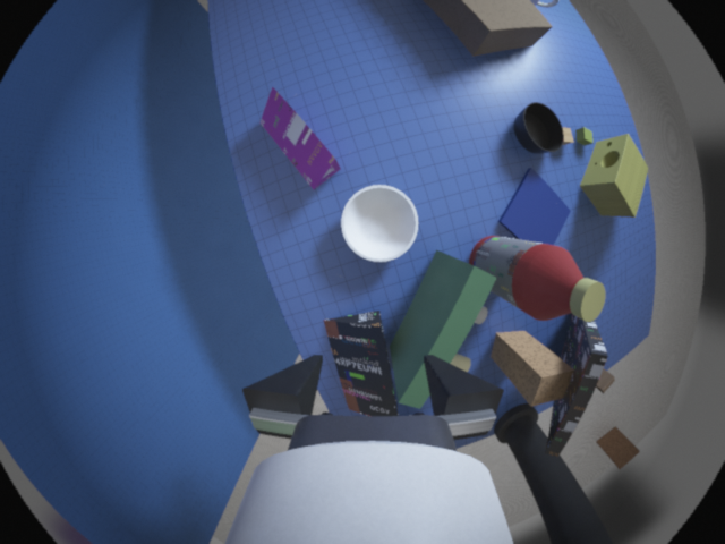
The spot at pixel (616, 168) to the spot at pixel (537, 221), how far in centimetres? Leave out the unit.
15.8
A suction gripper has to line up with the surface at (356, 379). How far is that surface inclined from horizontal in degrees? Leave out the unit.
35
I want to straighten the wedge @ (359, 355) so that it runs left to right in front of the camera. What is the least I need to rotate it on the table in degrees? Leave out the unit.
79
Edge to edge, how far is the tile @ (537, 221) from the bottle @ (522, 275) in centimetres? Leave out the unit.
1.3
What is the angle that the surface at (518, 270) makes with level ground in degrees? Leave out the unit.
90
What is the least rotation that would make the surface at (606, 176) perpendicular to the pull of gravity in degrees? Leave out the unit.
90
